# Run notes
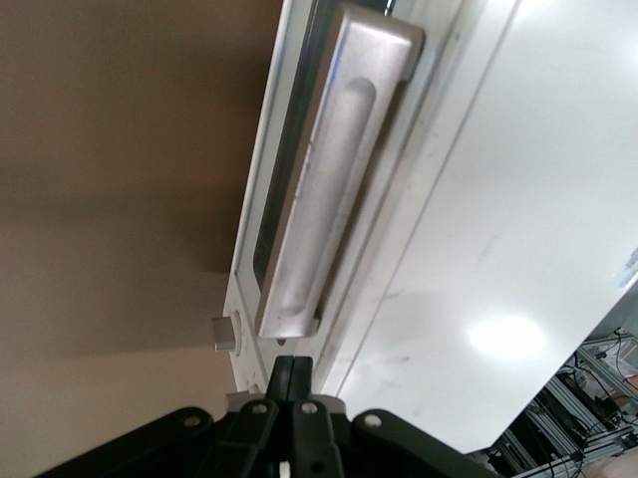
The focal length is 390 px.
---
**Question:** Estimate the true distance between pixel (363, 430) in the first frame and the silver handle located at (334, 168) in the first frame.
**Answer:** Approximately 0.081 m

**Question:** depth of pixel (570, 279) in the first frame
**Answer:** Approximately 0.202 m

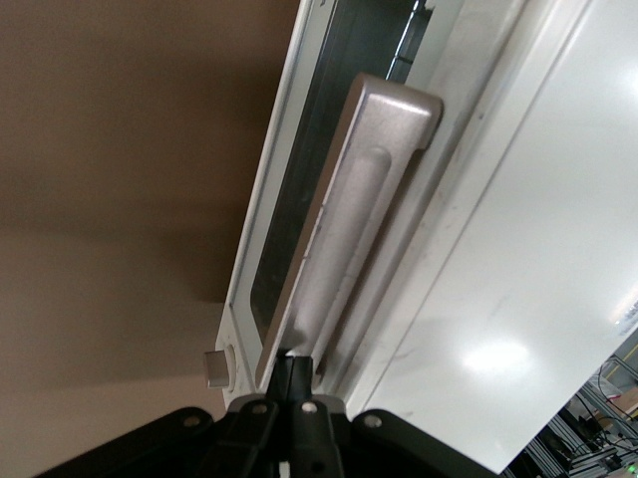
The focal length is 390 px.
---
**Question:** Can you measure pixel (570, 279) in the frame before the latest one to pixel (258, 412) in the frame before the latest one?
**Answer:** Approximately 0.179 m

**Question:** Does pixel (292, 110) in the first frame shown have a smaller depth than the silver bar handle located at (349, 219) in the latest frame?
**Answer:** No

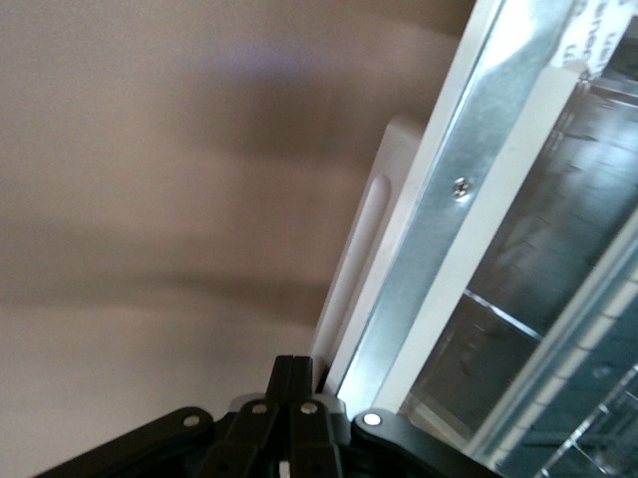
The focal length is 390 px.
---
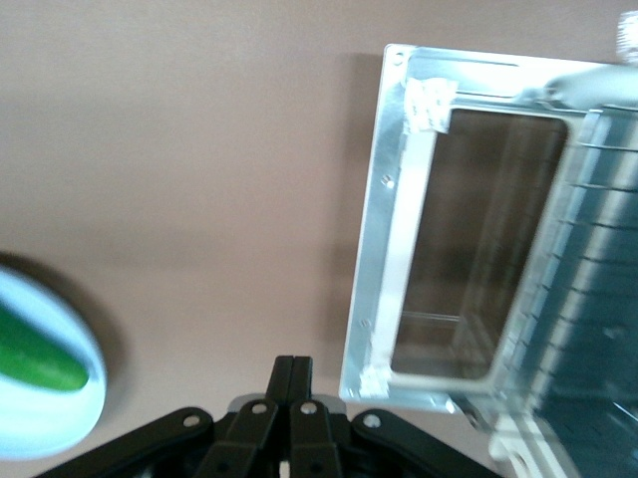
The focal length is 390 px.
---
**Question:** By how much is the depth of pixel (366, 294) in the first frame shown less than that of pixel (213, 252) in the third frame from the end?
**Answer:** 0.189 m

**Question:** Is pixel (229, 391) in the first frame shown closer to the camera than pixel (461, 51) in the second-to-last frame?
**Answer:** No

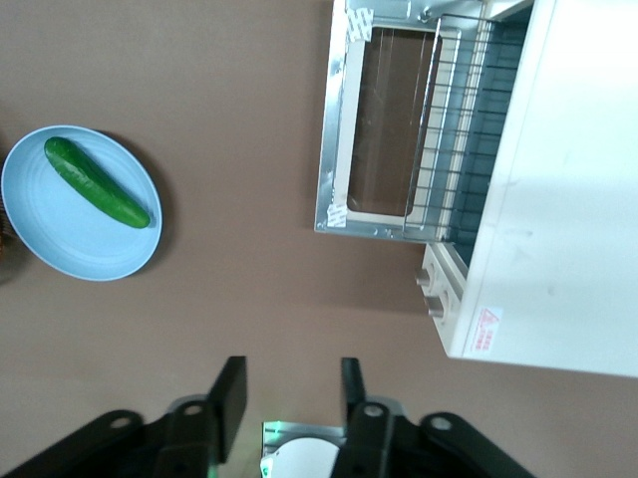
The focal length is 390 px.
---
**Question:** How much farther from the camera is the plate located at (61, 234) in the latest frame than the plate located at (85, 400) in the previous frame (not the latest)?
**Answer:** 0.196 m

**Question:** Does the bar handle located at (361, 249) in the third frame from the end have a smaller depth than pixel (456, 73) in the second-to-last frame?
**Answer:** Yes

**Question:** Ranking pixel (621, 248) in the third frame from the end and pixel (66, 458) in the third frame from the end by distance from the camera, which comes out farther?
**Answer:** Pixel (66, 458) in the third frame from the end

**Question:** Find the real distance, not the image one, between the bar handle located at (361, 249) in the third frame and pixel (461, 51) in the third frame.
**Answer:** Approximately 0.073 m

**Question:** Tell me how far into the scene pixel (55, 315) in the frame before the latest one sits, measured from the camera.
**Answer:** Approximately 0.344 m

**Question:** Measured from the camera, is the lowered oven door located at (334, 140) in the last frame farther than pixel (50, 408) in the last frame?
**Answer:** No

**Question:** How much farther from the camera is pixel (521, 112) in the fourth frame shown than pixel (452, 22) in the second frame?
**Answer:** 0.127 m

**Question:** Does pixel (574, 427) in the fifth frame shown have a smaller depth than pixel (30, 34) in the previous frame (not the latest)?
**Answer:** No

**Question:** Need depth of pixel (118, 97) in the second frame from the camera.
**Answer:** Approximately 0.245 m

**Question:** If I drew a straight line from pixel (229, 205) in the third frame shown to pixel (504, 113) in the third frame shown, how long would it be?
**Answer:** Approximately 0.126 m

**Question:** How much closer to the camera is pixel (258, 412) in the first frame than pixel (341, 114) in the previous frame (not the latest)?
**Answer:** 0.176 m

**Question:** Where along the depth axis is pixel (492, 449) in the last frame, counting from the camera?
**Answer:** Approximately 0.090 m

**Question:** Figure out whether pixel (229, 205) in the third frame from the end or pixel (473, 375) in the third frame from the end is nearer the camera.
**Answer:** Pixel (229, 205) in the third frame from the end

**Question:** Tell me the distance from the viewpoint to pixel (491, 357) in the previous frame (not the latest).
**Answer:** Approximately 0.348 m

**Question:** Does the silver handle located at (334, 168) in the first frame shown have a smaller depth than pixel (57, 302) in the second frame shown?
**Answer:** Yes

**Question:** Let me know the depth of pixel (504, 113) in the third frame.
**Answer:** Approximately 0.094 m

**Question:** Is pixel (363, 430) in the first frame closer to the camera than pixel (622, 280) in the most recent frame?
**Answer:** Yes

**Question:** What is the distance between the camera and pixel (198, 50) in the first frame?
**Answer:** Approximately 0.262 m

